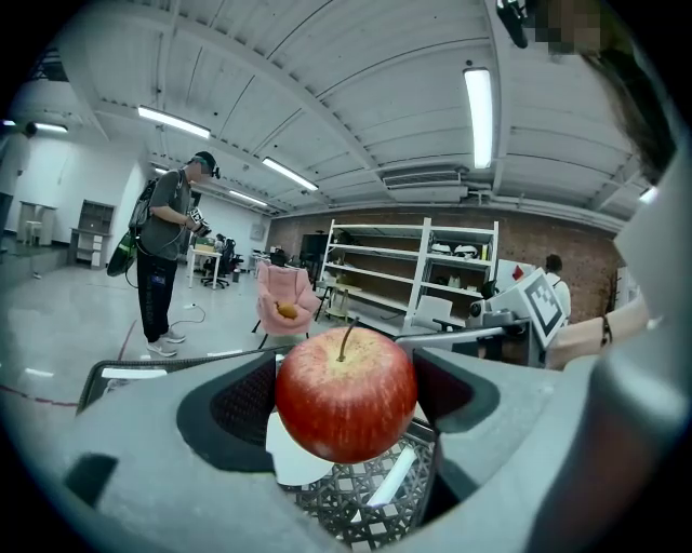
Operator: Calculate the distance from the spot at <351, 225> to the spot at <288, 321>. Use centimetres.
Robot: About 241 cm, straight-line.
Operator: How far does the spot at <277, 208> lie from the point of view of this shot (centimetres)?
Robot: 568 cm, roughly.
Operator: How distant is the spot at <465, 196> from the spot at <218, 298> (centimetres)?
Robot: I get 471 cm.
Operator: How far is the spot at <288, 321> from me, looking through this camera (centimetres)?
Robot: Somewhere near 148 cm.
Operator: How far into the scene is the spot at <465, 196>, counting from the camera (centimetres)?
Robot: Depth: 225 cm.
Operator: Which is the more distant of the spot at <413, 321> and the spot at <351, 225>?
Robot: The more distant is the spot at <351, 225>.
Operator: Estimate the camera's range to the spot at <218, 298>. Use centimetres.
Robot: Depth: 256 cm.
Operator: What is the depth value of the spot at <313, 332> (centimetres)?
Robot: The spot at <313, 332> sits about 231 cm away.
